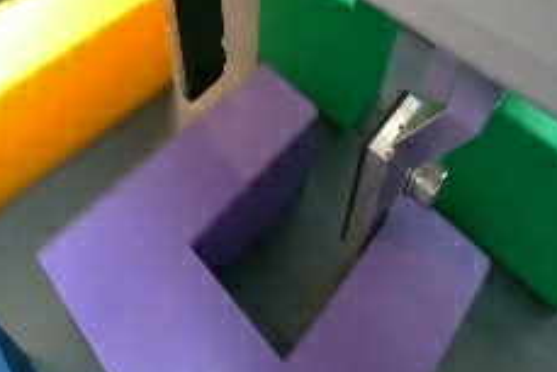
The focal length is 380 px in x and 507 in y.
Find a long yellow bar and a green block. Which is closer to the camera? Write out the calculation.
Long yellow bar: at (37, 76), depth ≈ 14.3 cm
Green block: at (334, 47), depth ≈ 16.4 cm
Compare the depths: 14.3 < 16.4
Closer to the camera: long yellow bar
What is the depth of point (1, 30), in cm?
14.8
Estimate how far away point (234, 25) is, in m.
0.215
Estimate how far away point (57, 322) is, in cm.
13.6
